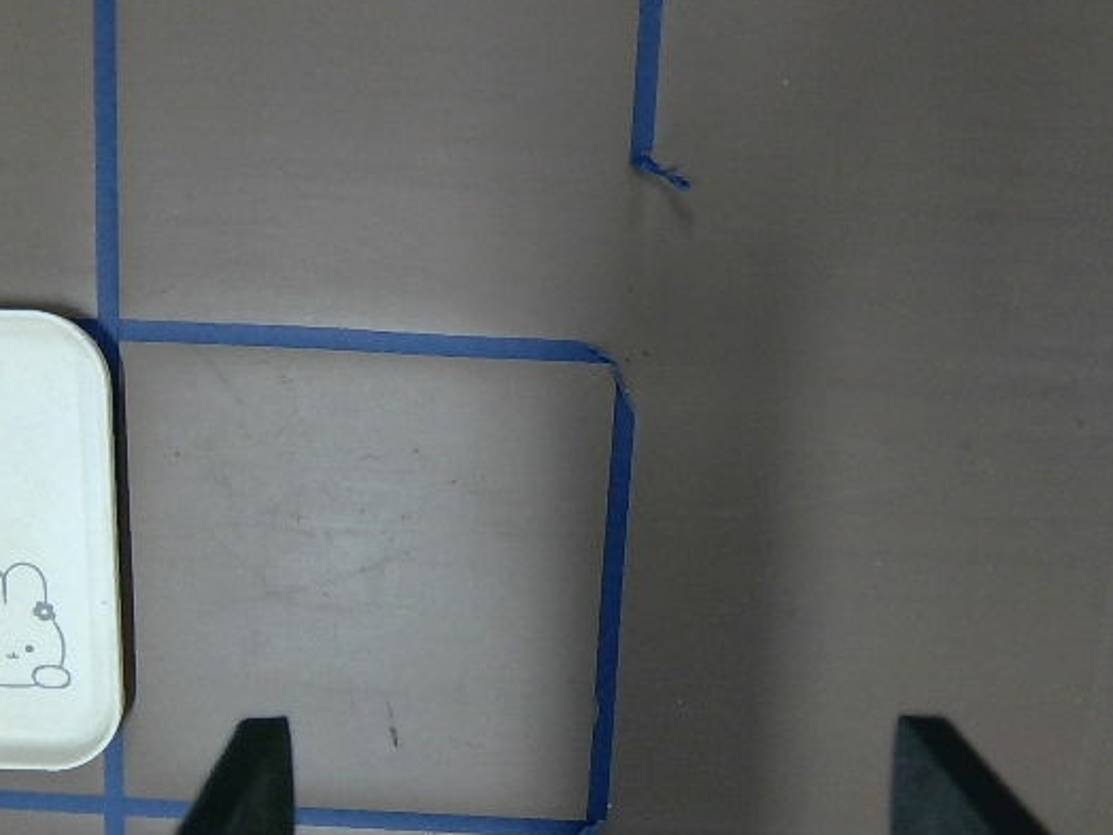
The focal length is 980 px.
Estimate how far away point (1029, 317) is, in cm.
45.0
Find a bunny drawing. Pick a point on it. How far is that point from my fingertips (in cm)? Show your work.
Where the fingertips would meet: pixel (602, 735), depth ≈ 16.0 cm
Bunny drawing: pixel (7, 638), depth ≈ 47.6 cm
Forward = object depth - fingertip depth = 47.6 - 16.0 = 31.6 cm
Right of the fingertips ≈ -26.3 cm
Down from the fingertips ≈ 6.6 cm
Straight-line distance = sqrt(forward^2 + right^2 + down^2) = sqrt(31.6^2 + (-26.3)^2 + 6.6^2) = 41.6 cm
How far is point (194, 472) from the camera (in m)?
0.46
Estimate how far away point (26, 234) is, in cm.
44.8
